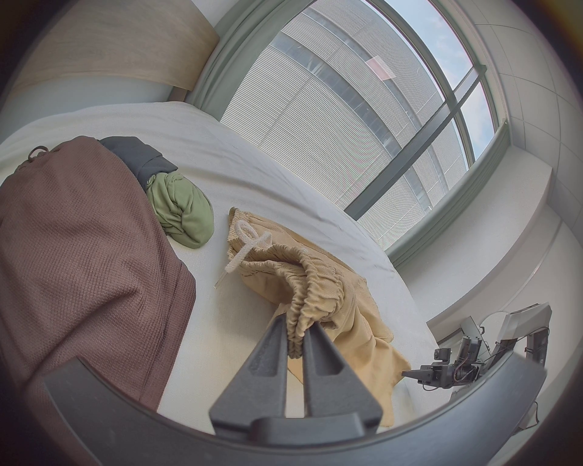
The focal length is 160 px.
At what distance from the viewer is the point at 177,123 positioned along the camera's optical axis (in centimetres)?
42.2

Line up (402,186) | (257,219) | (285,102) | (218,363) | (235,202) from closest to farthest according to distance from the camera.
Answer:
(218,363), (257,219), (235,202), (285,102), (402,186)

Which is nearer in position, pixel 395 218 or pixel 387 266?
pixel 387 266

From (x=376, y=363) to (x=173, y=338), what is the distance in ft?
1.046

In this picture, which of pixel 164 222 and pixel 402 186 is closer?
pixel 164 222

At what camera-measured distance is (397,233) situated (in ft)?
5.274

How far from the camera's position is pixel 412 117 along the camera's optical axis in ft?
3.176

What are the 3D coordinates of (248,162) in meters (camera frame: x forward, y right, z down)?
(0.588, -0.168, -0.284)

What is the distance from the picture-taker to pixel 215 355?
0.129m

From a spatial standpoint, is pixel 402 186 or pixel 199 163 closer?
pixel 199 163

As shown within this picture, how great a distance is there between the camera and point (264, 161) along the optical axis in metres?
0.770

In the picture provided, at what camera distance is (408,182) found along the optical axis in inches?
49.08

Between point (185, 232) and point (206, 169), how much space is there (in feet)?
0.710

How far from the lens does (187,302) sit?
14.7cm

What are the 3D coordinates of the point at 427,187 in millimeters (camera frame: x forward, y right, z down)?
(1283, 1435, -484)

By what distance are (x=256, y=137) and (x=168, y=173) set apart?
3.265ft

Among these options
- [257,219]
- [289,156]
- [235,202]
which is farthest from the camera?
[289,156]

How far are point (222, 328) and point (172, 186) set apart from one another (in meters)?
0.201

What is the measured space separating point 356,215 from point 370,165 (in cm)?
47.3

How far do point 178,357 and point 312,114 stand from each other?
1315 mm

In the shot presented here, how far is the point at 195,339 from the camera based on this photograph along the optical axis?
12.9cm

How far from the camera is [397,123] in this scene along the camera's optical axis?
100.4 cm

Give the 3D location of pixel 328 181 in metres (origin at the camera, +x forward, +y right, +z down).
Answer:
(1.289, 0.318, -0.444)
